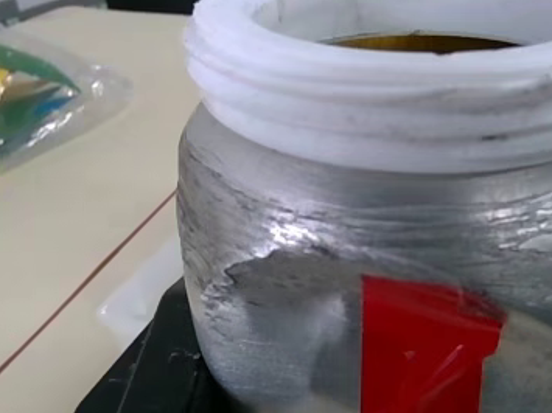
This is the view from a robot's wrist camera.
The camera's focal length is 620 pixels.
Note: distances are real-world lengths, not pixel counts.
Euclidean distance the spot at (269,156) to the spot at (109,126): 46.5 centimeters
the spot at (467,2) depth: 7.1 centimeters
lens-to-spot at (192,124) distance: 6.4 centimeters
